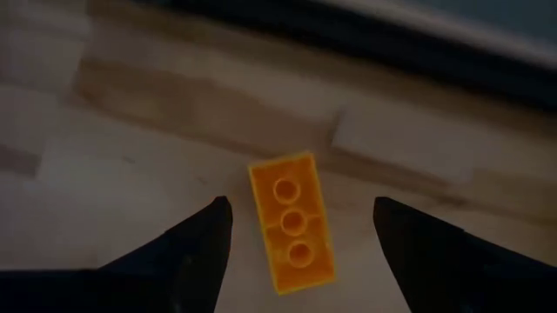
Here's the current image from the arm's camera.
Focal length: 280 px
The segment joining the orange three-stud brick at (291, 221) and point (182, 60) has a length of 10.7 cm.
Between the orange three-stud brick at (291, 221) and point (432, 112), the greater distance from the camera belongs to point (432, 112).
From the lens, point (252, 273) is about 15.9 cm away.
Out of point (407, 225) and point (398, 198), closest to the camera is point (407, 225).
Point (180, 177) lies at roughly 15.7 cm from the camera.
